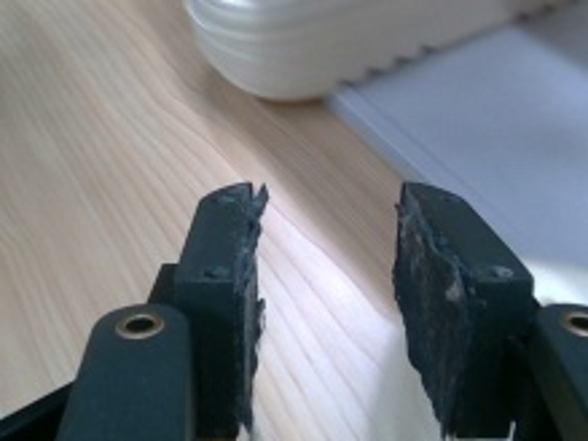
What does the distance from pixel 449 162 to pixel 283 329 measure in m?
0.100

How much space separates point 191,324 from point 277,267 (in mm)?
163

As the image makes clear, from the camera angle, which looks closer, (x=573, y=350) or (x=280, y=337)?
(x=573, y=350)

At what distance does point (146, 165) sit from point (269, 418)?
5.29 inches

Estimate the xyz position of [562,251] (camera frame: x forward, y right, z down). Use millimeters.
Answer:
(219, 100, 11)

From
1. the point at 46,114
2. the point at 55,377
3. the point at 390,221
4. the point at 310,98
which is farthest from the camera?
the point at 46,114

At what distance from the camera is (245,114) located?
0.291 m

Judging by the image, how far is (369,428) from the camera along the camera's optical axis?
201 millimetres

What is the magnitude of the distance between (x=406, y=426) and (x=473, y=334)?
0.137m

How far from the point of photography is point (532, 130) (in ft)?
0.835

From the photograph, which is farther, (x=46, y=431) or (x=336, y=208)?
(x=336, y=208)

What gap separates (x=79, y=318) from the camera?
0.234 m

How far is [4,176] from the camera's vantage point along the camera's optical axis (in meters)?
0.282

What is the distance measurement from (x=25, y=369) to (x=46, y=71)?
0.177 metres

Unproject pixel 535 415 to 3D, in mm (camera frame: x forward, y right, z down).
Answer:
(73, 30, 24)

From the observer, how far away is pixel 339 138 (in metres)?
0.276

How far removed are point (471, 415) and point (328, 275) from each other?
156 millimetres

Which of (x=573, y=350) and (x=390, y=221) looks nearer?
(x=573, y=350)

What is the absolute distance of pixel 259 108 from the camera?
0.956 ft

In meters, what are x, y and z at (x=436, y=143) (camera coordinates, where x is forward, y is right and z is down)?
(0.256, 0.062, -0.034)

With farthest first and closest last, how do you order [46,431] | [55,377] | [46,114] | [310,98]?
[46,114] → [310,98] → [55,377] → [46,431]

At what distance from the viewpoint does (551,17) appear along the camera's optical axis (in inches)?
11.68

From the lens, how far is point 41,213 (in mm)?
266
